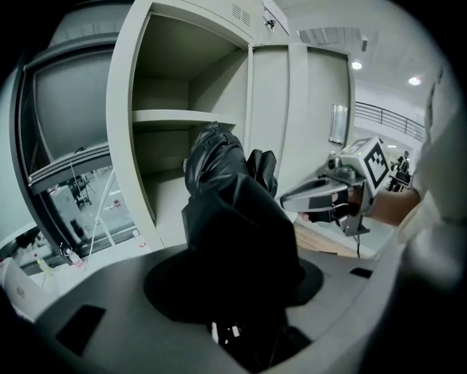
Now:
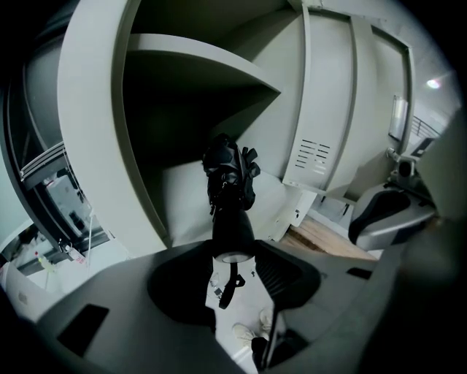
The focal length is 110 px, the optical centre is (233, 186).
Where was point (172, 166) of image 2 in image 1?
[162, 181]
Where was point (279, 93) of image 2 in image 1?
[234, 125]
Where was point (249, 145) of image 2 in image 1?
hidden
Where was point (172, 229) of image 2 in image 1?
[159, 218]
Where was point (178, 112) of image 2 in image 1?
[168, 138]
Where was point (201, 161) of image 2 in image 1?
[185, 178]
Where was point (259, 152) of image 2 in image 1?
hidden
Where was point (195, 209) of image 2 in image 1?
[175, 208]
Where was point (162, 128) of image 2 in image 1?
[156, 152]
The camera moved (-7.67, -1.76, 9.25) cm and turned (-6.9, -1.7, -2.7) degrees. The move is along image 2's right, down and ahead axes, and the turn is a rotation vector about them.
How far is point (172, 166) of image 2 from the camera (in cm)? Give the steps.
In image 1: (162, 181)
Lens distortion: too large to triangulate
Depth by eye ≈ 29.7 cm
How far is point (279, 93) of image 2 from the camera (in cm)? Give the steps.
In image 1: (234, 125)
Lens distortion: too large to triangulate
Depth by eye ≈ 18.7 cm
